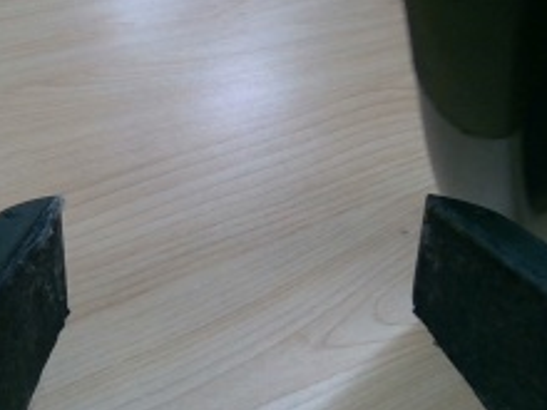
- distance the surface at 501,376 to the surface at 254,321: 15.4 cm
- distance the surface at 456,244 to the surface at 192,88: 27.8 cm
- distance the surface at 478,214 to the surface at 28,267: 7.4 cm
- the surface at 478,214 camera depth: 9.7 cm
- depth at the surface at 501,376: 8.5 cm
